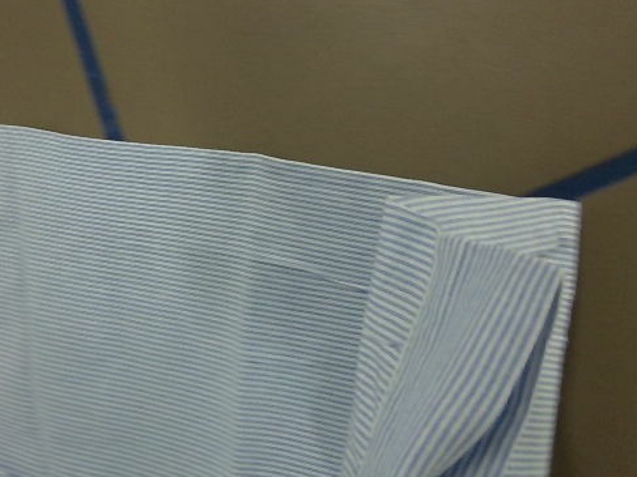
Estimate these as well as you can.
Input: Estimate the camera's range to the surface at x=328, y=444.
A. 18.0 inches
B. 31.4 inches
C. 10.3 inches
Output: C
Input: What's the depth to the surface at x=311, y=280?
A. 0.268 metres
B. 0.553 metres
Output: A
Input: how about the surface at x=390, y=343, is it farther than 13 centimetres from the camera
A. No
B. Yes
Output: B
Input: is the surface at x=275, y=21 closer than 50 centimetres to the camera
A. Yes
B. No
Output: A
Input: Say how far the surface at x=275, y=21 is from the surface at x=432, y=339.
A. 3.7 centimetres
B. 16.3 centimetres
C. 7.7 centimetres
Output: B
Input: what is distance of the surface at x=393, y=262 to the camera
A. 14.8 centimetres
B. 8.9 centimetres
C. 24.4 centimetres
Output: C
